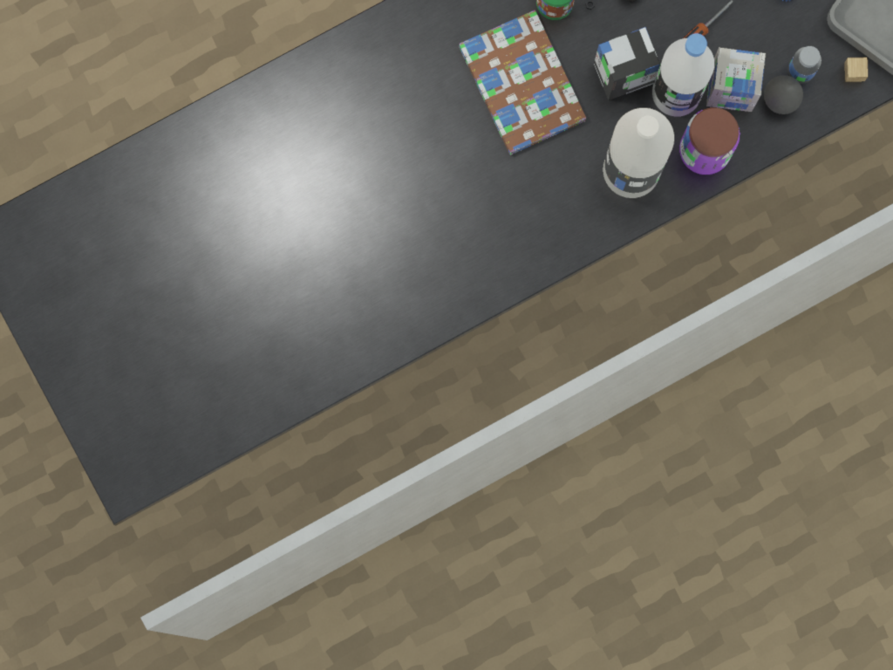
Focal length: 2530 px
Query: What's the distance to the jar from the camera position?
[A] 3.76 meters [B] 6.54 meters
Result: [A] 3.76 meters
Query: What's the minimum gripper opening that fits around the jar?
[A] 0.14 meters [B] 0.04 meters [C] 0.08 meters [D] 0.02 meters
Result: [C] 0.08 meters
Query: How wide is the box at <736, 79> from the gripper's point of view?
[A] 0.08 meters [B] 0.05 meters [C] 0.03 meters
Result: [A] 0.08 meters
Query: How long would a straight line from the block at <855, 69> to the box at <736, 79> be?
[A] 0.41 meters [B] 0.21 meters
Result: [B] 0.21 meters
